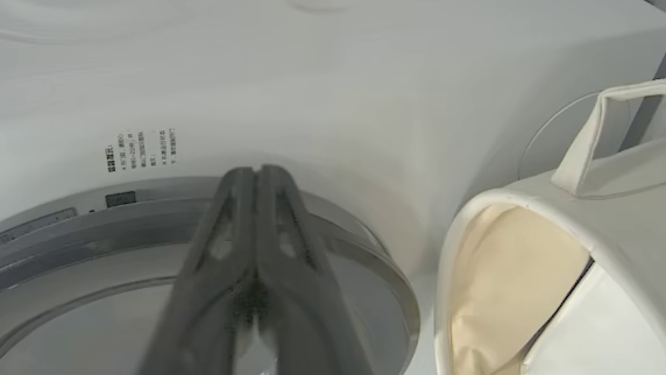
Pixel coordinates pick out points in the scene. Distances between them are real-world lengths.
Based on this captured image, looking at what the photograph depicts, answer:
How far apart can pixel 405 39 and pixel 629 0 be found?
216 mm

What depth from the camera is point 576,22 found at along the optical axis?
449 millimetres

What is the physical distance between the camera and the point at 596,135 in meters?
0.389

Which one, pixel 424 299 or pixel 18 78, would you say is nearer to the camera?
pixel 18 78

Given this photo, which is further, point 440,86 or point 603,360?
point 603,360

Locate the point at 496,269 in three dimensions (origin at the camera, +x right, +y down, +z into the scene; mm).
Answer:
(141, 70, 544)

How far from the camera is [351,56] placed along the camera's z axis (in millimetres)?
386

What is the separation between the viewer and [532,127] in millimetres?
483

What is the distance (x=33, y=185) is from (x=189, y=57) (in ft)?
0.424

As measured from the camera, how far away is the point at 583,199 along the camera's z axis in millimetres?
397

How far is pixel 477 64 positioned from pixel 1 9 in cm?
35.4

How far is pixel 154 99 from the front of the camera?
33.6 cm

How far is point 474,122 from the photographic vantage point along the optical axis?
1.490 ft

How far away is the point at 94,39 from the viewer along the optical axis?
0.370 metres

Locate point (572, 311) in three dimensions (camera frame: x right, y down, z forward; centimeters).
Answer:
(21.1, 10.9, 56.6)

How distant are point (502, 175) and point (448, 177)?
0.178 ft

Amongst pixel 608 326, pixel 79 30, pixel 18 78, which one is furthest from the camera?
pixel 608 326

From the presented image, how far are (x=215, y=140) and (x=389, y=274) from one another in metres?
0.186

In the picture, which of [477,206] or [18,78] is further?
[477,206]

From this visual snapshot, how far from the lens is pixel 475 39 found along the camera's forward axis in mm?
420

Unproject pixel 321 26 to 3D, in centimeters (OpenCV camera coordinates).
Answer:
(-0.9, -11.9, 41.6)

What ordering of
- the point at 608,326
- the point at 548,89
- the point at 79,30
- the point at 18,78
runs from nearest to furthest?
1. the point at 18,78
2. the point at 79,30
3. the point at 548,89
4. the point at 608,326

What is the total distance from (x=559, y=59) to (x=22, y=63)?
0.381 m
